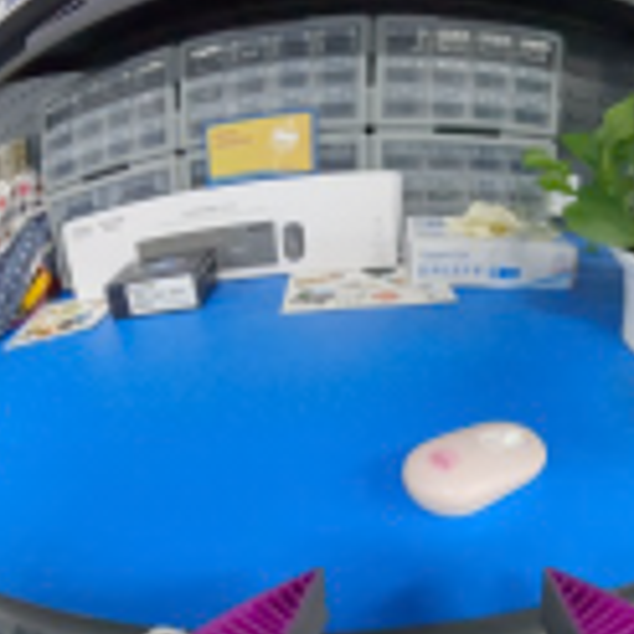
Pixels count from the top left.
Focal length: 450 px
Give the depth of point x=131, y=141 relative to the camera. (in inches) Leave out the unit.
25.7
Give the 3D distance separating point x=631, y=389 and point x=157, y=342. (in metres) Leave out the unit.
0.509
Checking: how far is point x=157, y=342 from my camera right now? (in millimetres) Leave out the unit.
514
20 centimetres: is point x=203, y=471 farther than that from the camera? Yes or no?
yes
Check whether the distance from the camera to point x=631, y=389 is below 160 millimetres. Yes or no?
no
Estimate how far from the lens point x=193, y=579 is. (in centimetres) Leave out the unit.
22.5
